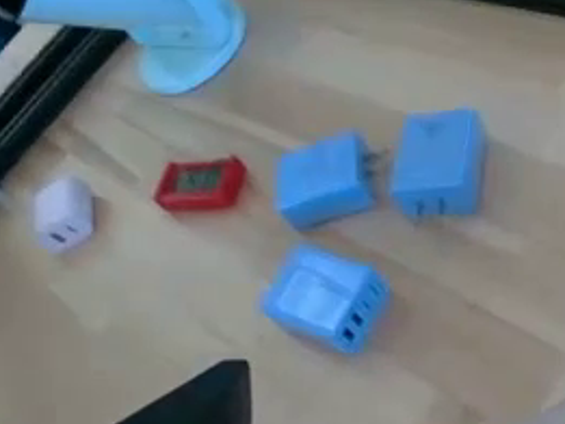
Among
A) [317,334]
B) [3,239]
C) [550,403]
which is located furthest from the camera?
[3,239]

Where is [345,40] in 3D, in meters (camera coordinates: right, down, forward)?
(0.048, -0.128, 0.535)

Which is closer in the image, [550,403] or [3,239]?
[550,403]

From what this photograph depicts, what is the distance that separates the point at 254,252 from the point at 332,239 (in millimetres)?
57

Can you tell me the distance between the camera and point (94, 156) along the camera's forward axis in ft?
2.032

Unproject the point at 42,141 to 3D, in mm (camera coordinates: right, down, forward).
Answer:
(-216, -62, 676)

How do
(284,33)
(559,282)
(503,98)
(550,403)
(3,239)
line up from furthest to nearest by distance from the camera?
1. (3,239)
2. (284,33)
3. (503,98)
4. (559,282)
5. (550,403)

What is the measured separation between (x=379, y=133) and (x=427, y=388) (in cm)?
18.3

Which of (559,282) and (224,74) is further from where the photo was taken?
(224,74)

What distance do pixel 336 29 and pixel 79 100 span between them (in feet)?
0.882

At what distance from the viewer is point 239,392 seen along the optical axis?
9.7 centimetres

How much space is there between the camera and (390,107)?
18.56 inches

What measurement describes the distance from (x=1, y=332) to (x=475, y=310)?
0.370 meters

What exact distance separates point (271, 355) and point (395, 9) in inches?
10.82

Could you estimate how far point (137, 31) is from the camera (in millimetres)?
574

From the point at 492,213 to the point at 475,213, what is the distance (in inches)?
0.39

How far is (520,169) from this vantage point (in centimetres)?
38.9

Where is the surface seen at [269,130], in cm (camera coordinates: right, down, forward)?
(-0.8, -5.8, 52.1)

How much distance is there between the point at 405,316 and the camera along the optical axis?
0.375 m

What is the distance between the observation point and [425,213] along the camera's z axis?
401mm

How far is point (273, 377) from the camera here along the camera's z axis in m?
0.398

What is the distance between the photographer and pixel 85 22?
21.26 inches
